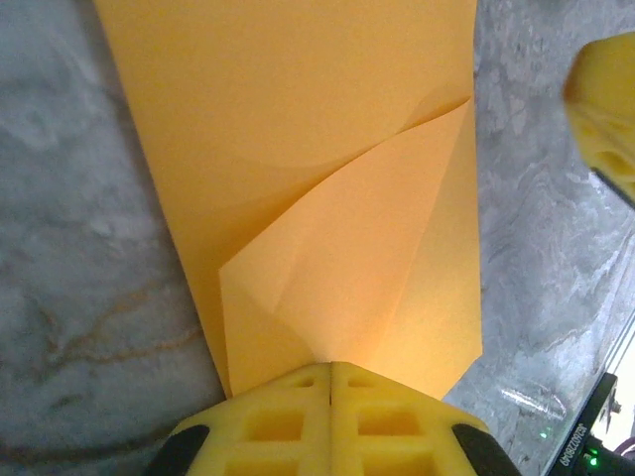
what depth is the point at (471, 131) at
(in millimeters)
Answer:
116 millimeters, roughly.
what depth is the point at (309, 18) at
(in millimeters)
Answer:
71 millimeters, roughly.
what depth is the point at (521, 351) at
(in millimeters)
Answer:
189 millimeters, roughly.
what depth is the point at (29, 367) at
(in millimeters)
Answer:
53 millimeters, roughly.
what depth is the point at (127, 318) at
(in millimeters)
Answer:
61 millimeters, roughly.
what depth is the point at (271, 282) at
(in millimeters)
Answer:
76 millimeters, roughly.
